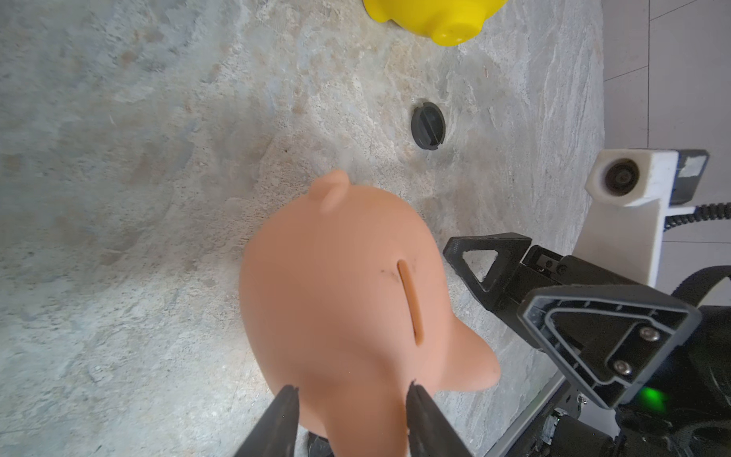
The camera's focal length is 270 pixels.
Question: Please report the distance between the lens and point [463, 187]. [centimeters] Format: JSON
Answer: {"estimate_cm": 27.4}

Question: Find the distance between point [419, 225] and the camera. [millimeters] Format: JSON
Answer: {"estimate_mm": 114}

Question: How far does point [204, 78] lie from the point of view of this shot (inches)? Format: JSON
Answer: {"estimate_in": 5.7}

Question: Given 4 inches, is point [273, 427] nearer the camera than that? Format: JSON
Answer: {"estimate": true}

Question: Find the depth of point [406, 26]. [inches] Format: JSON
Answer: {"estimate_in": 7.8}

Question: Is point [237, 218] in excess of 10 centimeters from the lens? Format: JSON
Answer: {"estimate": true}

